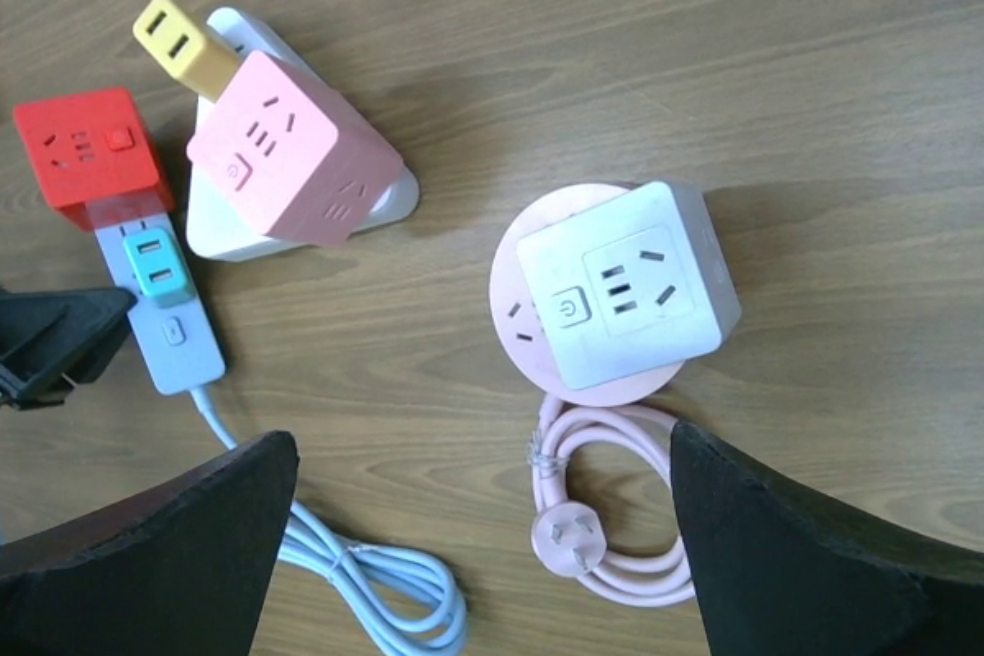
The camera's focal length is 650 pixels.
If the gripper stays where it is, which is farther from its fingertips, the strip at pixel 182,346 or the pink cube at pixel 287,156?
The strip.

Which is the closer of the yellow plug at pixel 182,38 and the white cube at pixel 627,284 to the gripper's fingertips?
The white cube.

